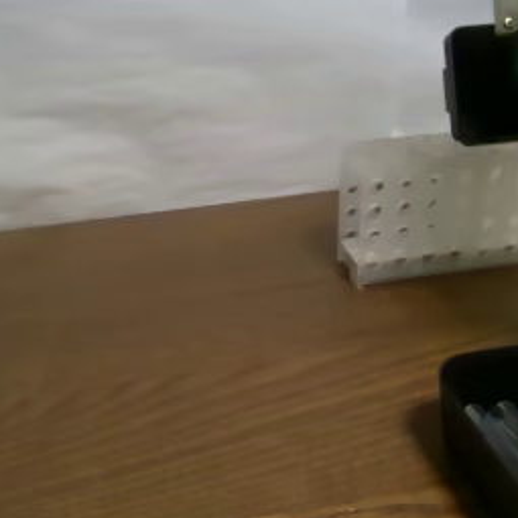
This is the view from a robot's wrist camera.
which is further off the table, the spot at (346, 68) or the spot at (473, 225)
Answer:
The spot at (346, 68).
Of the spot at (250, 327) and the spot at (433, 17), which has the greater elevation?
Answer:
The spot at (433, 17).
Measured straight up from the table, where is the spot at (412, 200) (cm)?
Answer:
6.3cm.
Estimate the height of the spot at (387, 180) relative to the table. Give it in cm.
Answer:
8.1cm.
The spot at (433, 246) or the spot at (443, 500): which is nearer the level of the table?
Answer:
The spot at (443, 500).
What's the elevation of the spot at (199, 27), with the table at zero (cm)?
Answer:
16.4cm.
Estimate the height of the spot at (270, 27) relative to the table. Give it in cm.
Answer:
15.9cm.
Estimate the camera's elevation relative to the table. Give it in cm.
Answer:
25.3cm.
